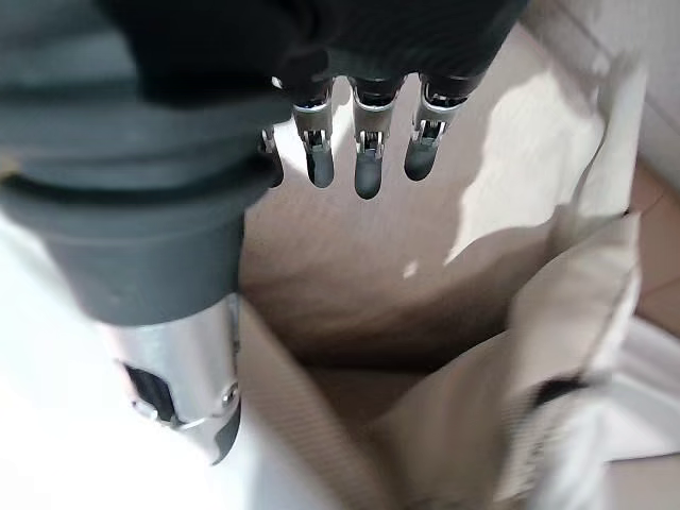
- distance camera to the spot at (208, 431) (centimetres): 9.0
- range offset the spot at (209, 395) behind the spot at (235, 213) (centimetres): 2.2
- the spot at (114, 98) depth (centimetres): 4.6
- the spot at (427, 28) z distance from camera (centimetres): 6.9
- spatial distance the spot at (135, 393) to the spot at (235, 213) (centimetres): 5.0
